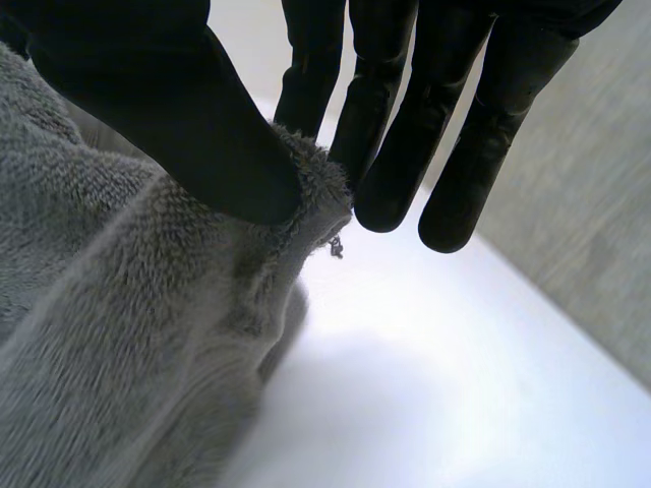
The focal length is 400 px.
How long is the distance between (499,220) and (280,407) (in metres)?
0.561

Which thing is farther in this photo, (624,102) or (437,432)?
(624,102)

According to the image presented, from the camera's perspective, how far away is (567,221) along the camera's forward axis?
0.606 m

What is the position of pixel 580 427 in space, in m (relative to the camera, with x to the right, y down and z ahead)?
(0.256, 0.185, 0.393)

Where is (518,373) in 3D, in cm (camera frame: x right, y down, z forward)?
(20.5, 13.9, 41.5)

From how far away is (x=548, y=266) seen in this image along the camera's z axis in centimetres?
62.6

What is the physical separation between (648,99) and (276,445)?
631 mm

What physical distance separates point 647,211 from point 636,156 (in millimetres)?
78

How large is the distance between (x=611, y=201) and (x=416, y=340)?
399mm

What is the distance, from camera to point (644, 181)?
535 millimetres

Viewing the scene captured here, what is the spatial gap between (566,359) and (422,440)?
1.009 ft

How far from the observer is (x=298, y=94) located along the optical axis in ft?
0.459

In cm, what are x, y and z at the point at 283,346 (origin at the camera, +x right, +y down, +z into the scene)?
(-2.9, 7.8, 29.7)

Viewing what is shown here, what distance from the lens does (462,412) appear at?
331 mm

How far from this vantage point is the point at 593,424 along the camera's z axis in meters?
0.409

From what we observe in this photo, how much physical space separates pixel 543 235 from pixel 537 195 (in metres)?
0.064

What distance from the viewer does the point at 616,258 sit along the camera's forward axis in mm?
557

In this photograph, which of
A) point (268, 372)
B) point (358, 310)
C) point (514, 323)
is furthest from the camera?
point (514, 323)

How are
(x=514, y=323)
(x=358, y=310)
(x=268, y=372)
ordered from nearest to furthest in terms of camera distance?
(x=268, y=372) → (x=358, y=310) → (x=514, y=323)

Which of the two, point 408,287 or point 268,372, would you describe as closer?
point 268,372

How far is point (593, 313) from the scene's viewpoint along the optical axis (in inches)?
22.79

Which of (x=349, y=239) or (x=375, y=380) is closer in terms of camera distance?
(x=375, y=380)

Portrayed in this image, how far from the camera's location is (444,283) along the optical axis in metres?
0.500
